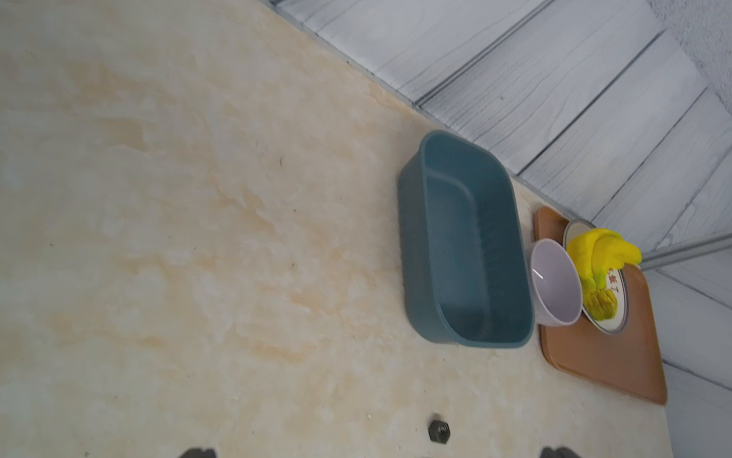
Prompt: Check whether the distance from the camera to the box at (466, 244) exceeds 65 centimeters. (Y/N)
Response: N

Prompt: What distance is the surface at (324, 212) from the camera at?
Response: That's 38.1 centimeters.

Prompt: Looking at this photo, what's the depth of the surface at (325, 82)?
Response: The camera is 44.6 centimeters from the surface at (325, 82).

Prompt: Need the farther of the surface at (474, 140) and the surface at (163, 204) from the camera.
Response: The surface at (474, 140) lies farther out.

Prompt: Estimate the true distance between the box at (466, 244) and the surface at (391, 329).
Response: roughly 18.2 centimeters

